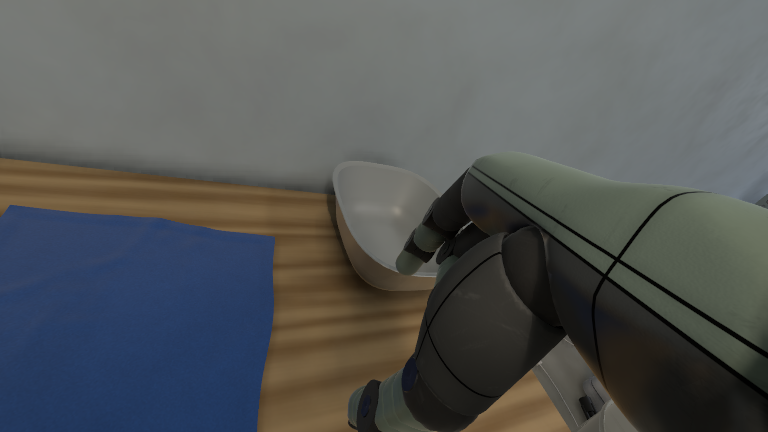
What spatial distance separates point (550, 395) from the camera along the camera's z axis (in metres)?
1.451

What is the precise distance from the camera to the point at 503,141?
0.778 metres

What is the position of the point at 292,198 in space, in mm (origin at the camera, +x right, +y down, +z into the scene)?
(-181, -35, 640)

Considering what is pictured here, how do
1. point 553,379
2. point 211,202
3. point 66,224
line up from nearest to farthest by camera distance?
1. point 66,224
2. point 211,202
3. point 553,379

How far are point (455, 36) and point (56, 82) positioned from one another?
60.6cm

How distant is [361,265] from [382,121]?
1.000ft

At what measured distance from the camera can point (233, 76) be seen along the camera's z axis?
0.507m

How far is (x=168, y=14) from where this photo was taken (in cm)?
43.4

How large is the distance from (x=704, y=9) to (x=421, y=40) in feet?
2.191

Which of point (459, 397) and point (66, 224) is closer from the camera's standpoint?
point (459, 397)

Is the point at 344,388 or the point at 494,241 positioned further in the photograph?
the point at 344,388

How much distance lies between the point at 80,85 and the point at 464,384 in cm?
62.1

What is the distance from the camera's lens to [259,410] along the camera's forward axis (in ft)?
1.124

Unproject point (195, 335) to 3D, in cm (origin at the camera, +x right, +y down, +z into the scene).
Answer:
(-21.7, 13.8, 37.3)

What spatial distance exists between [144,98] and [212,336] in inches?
14.69

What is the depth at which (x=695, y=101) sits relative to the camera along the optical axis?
35.72 inches

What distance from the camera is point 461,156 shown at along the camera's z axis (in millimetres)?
768

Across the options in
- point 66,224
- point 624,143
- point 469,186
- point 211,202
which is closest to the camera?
point 469,186

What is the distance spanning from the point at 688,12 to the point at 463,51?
0.538 meters

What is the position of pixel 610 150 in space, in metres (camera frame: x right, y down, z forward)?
(0.652, -0.189, 0.933)

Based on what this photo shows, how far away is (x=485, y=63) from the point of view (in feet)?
2.060

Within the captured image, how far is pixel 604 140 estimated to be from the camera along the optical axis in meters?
0.895

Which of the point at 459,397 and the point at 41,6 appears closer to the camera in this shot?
the point at 459,397
